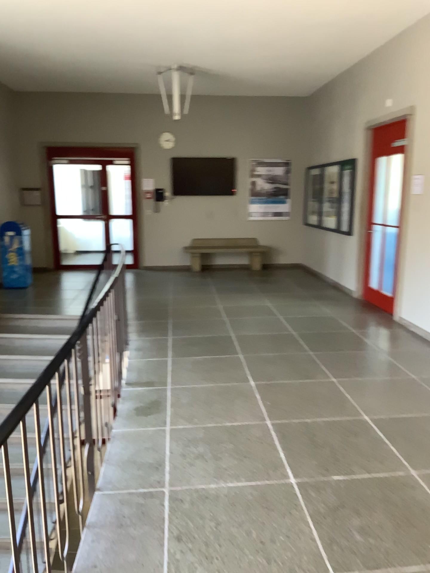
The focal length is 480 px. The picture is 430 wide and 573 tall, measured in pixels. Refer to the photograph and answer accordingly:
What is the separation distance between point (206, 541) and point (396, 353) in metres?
3.05

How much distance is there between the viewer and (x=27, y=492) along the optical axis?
5.52 feet

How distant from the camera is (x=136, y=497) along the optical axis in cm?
248

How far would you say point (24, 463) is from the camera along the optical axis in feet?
5.51

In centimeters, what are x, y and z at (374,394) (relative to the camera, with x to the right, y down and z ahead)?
(123, 88, 369)

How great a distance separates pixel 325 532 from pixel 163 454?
3.47 feet

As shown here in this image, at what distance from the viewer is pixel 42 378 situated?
6.00 ft

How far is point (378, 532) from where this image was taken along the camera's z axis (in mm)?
2213

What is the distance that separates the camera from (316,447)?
116 inches

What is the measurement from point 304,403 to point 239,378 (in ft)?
2.16

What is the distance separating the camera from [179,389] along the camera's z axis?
3.79 metres

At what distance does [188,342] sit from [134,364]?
2.52 ft

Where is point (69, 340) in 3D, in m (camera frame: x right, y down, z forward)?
(-0.67, 0.28, 2.23)

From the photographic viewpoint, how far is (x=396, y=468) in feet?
8.96

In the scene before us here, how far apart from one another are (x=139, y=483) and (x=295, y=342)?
2646mm

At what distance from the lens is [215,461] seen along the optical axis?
2.80m

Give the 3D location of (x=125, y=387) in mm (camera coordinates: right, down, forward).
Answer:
(-707, 854, 3824)
